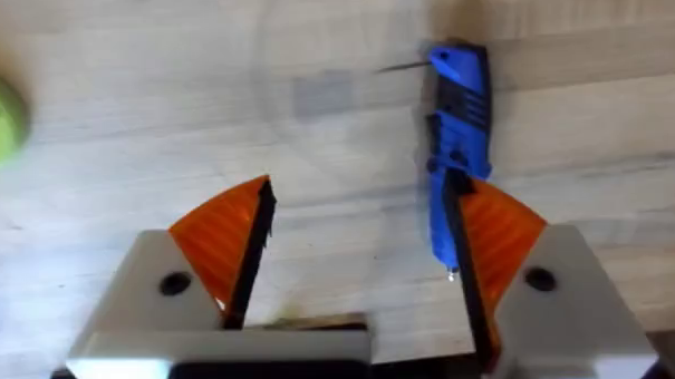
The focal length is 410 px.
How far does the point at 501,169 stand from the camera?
0.404 m

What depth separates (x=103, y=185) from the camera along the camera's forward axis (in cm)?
39.4

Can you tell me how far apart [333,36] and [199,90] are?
12.9 centimetres

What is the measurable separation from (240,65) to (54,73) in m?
0.161

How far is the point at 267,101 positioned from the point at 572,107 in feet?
0.948

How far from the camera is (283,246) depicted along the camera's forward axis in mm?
423

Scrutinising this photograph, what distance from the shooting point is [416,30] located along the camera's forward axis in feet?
1.169

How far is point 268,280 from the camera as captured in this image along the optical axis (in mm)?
437

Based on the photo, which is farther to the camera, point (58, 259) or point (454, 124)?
point (58, 259)

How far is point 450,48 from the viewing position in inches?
13.29

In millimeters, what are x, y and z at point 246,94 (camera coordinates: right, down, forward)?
(-83, -86, 370)

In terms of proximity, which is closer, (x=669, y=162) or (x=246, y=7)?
(x=246, y=7)

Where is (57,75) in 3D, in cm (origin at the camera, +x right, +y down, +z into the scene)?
(-24.4, -10.0, 35.9)

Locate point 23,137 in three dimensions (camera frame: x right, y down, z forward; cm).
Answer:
(-28.2, -4.7, 37.2)

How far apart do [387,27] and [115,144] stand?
270 mm

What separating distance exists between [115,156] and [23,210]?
10.7 cm

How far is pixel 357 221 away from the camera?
0.417 meters

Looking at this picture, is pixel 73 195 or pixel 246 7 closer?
pixel 246 7

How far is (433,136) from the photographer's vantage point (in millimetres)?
373

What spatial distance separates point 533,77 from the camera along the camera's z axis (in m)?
0.373

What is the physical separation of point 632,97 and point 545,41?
0.348ft
